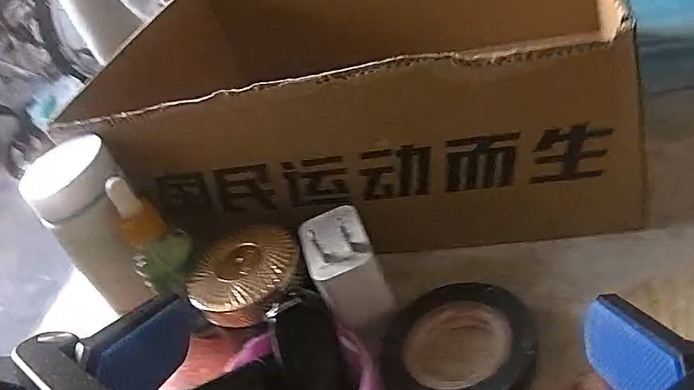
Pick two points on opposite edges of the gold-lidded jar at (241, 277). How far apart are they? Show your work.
True size ≈ 5.8 cm
Opposite edges: (202, 315), (290, 231)
Size in pixels = √((290 - 202)² + (315 - 231)²) = 122 px
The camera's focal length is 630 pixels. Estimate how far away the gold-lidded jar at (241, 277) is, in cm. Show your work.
Depth = focal length · true size / size in pixels = 630 · 5.8 / 122 = 30.0 cm
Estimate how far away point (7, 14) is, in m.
1.54
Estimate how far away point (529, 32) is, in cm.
45.3
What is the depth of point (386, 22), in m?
0.47
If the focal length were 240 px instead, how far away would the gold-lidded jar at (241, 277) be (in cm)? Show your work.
Depth = focal length · true size / size in pixels = 240 · 5.8 / 122 = 11.4 cm
